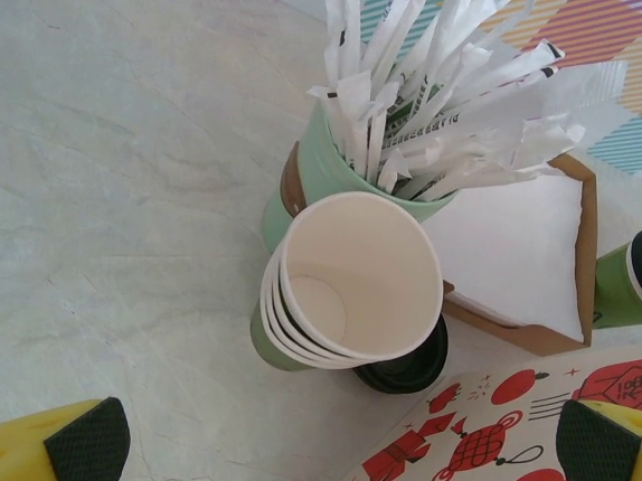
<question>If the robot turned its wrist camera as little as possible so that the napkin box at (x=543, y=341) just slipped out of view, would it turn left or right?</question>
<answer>Left</answer>
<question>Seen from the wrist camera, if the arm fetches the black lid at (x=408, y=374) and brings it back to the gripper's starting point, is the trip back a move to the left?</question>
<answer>Yes</answer>
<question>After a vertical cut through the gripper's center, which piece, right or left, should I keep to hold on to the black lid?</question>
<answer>Right</answer>
